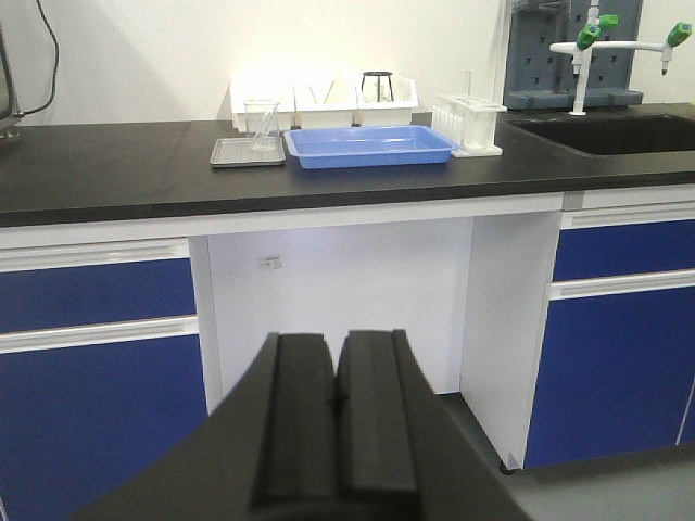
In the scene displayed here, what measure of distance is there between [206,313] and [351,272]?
1.313 ft

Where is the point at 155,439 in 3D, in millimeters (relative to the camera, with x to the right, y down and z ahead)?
(-335, 373, 1009)

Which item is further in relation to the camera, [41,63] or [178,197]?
[41,63]

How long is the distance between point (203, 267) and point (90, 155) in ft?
1.105

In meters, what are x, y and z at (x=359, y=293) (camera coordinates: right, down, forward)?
(0.065, 0.140, 1.383)

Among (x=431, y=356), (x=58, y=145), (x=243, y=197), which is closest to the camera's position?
(x=243, y=197)

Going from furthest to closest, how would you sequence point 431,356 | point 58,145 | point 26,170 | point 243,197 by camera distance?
point 431,356
point 58,145
point 26,170
point 243,197

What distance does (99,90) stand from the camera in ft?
4.731

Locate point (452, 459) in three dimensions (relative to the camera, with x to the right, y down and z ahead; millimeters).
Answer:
(17, 31, 77)

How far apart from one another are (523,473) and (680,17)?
55.64 inches

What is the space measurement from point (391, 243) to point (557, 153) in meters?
0.442

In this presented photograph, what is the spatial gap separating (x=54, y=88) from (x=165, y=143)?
1.466ft

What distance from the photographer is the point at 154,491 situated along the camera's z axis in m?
0.065

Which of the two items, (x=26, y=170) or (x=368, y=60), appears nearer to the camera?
(x=26, y=170)

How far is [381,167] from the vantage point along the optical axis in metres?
1.009

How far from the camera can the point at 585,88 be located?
1.621 meters

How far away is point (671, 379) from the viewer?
1.173 metres

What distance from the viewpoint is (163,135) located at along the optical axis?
1.316 metres

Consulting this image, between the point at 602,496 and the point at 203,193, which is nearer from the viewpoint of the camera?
the point at 203,193

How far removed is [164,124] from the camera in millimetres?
1443

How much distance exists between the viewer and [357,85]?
1.366 meters

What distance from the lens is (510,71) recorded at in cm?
158.1

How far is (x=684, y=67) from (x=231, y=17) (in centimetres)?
141.2
